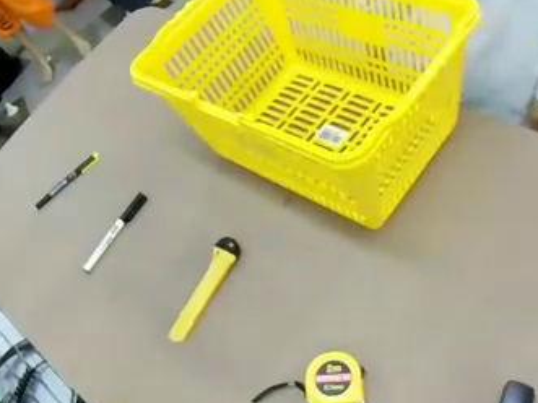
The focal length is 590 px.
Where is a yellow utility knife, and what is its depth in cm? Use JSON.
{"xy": [202, 288], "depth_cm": 70.7}
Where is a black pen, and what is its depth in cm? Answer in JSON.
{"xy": [65, 182], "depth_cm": 88.9}
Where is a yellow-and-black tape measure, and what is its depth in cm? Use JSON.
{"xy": [329, 379], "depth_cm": 60.1}
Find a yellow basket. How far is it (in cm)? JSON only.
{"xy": [309, 78], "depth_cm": 83.1}
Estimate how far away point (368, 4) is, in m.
0.669
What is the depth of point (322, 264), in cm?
69.0
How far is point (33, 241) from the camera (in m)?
0.852
